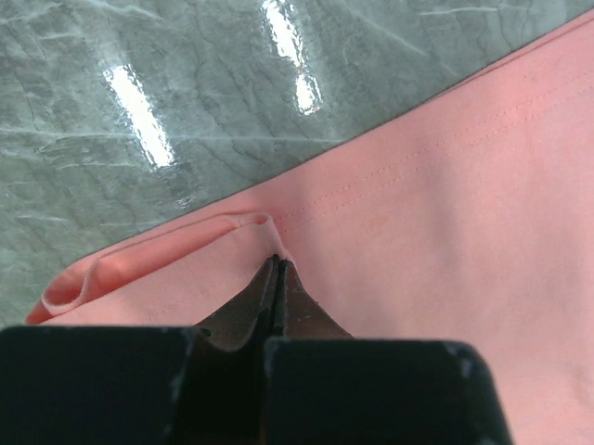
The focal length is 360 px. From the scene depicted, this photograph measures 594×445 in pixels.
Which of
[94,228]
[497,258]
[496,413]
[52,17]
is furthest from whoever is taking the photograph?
[497,258]

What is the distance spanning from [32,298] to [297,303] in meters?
0.14

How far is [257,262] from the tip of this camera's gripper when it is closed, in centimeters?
1.9

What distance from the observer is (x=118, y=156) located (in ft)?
0.48

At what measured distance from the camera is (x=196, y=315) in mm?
170

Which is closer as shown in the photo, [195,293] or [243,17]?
[243,17]

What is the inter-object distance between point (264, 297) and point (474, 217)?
11.7 centimetres

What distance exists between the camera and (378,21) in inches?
5.41

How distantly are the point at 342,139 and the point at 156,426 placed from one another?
13.6 cm

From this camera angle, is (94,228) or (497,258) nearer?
(94,228)

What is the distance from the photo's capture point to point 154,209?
0.15 meters

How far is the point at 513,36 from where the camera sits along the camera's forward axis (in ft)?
0.47

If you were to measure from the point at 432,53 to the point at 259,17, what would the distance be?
69mm

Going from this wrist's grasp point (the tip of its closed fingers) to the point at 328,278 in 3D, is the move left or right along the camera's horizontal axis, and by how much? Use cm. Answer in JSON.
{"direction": "right", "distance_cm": 2.1}

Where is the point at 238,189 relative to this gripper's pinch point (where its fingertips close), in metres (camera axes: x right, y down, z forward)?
(-0.019, -0.033, 0.005)

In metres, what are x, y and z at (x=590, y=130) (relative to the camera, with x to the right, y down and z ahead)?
(0.131, -0.042, 0.159)

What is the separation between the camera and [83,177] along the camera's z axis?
146 mm

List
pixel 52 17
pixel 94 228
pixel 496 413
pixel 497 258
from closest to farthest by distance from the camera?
pixel 496 413 < pixel 52 17 < pixel 94 228 < pixel 497 258

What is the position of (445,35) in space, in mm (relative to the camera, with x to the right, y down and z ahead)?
(59, -75, 142)

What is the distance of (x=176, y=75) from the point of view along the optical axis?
0.450 feet

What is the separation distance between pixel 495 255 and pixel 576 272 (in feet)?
0.16

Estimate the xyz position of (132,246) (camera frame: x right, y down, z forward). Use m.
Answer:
(-0.071, 0.009, 0.157)

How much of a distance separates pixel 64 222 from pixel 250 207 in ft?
0.26

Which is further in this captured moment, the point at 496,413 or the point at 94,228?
the point at 94,228

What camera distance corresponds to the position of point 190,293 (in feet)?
0.55

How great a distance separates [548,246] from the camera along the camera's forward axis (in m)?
0.18

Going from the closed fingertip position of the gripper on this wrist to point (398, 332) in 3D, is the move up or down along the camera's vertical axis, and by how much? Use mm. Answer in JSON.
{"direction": "down", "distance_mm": 38}
